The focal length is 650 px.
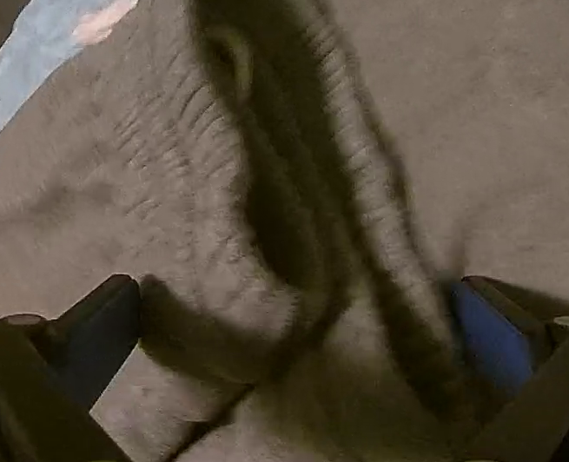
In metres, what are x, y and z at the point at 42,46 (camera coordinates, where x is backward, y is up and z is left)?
(-0.503, 0.151, 0.206)

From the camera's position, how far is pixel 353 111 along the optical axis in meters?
0.161

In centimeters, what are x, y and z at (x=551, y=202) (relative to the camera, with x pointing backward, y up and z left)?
(-14.4, 0.5, -6.3)

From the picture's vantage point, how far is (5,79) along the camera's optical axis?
1.779 ft

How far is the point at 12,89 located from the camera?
1.674ft

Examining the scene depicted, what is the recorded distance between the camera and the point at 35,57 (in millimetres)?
504

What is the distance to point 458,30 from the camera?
15.8 cm

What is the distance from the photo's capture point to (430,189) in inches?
6.04

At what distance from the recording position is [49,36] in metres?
0.501

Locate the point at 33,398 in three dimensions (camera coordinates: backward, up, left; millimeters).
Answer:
(-75, -22, 31)

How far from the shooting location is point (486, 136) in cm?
15.3

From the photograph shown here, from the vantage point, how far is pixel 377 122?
0.525 feet
